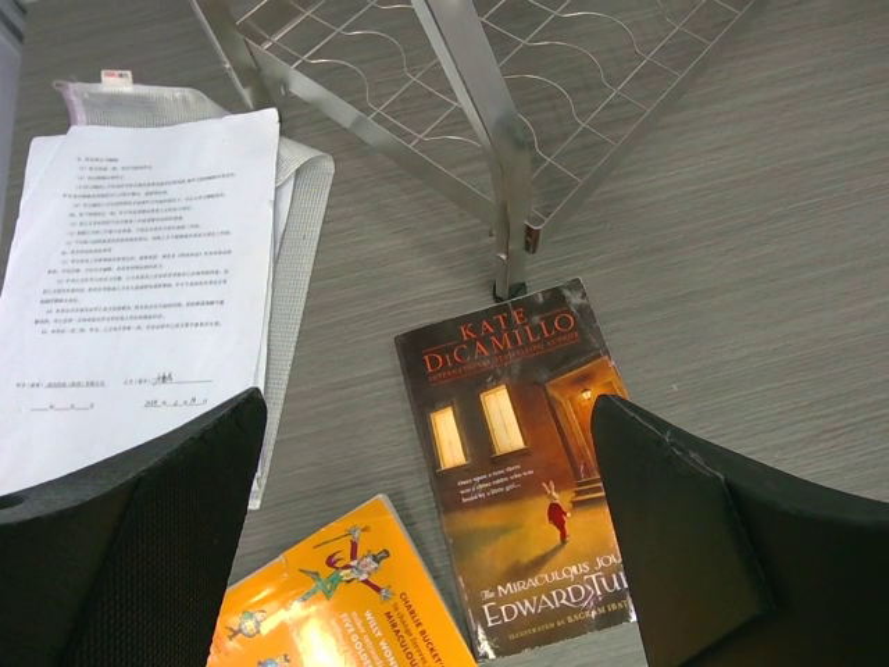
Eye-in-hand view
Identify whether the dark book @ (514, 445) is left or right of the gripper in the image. right
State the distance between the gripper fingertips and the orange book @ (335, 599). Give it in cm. 20.7
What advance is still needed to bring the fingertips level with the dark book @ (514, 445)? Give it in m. 0.076
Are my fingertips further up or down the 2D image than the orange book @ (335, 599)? up
